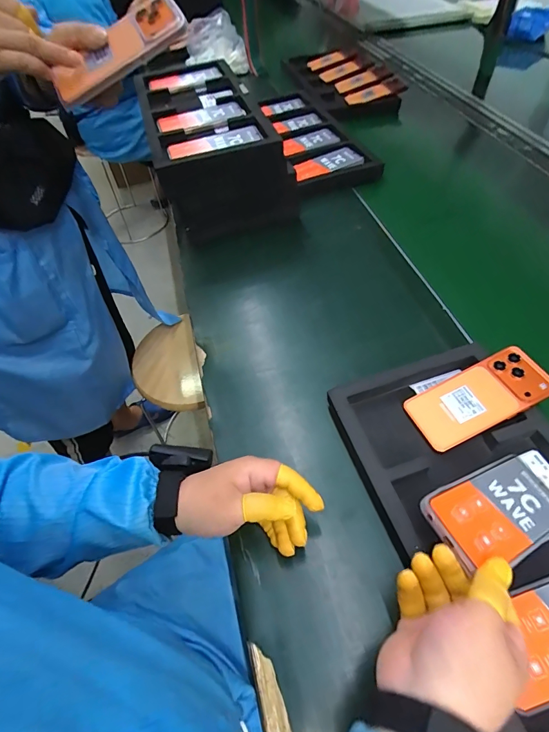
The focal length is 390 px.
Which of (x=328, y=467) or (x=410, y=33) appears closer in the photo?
(x=328, y=467)

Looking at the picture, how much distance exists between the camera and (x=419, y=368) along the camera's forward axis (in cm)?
50.6

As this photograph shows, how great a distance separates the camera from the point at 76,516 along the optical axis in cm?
36.1

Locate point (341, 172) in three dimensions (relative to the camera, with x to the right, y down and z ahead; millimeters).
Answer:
(146, -419, 840)

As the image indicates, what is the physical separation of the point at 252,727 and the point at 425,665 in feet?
0.679

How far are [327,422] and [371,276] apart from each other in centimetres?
29.9

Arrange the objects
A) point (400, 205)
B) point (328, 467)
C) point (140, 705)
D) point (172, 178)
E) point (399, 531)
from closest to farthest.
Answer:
point (140, 705), point (399, 531), point (328, 467), point (172, 178), point (400, 205)

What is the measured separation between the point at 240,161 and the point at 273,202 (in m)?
0.101

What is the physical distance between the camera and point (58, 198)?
23.23 inches

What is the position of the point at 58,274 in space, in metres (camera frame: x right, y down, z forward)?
(-0.358, -0.152, 0.645)

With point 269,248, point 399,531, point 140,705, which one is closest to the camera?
point 140,705

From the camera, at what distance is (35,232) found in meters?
0.576

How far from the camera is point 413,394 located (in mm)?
507

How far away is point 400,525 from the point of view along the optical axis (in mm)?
408

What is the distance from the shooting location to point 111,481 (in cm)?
37.1

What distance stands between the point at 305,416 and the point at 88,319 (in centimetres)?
47.5

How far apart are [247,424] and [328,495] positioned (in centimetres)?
13.6

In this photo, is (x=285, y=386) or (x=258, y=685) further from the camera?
(x=285, y=386)

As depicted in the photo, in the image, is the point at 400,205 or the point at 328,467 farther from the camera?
the point at 400,205

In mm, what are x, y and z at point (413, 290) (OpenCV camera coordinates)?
(227, -123, 635)

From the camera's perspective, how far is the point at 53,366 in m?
0.718

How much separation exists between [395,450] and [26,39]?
59.6 cm

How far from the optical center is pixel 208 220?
2.390 ft
